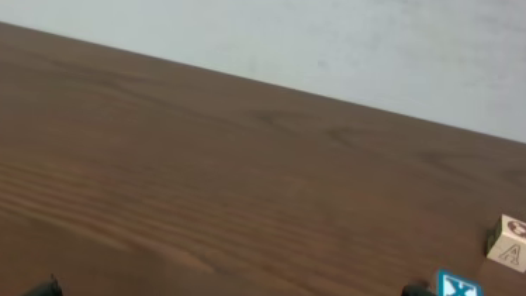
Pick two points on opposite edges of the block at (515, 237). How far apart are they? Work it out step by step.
Actual size ≈ 3.7 cm
Endpoints: (505, 263), (522, 222)
Apparent size = √((522 − 505)² + (263 − 222)²) = 44 px
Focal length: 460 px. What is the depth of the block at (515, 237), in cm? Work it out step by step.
Depth = focal length × actual size / apparent size = 460 × 3.7 / 44 = 38.7 cm
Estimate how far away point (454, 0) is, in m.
0.524
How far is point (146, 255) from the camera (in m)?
0.328
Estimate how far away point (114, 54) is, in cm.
61.9
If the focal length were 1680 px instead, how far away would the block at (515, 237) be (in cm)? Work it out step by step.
Depth = focal length × actual size / apparent size = 1680 × 3.7 / 44 = 141.3 cm
